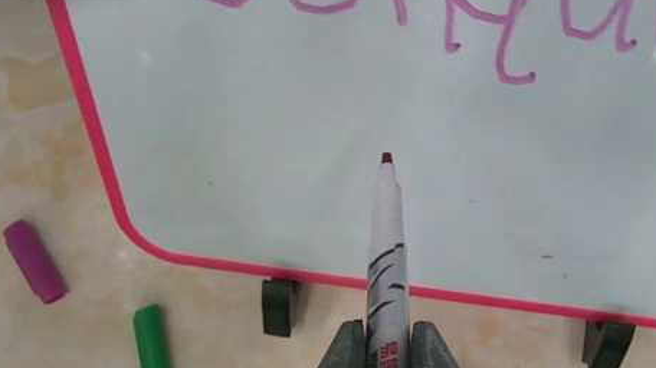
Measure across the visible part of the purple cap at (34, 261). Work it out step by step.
Real size ≈ 4.4 cm
Endpoints: (12, 222), (57, 301)
Size in pixels = √((57 − 12)² + (301 − 222)²) = 91 px
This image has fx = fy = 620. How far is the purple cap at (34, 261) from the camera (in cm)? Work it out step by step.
Depth = focal length × real size ÷ size in pixels = 620 × 4.4 ÷ 91 = 30.0 cm
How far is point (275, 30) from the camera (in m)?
0.198
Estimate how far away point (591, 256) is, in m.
0.253
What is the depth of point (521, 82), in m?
0.202
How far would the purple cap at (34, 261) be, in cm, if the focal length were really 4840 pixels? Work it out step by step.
Depth = focal length × real size ÷ size in pixels = 4840 × 4.4 ÷ 91 = 234.0 cm
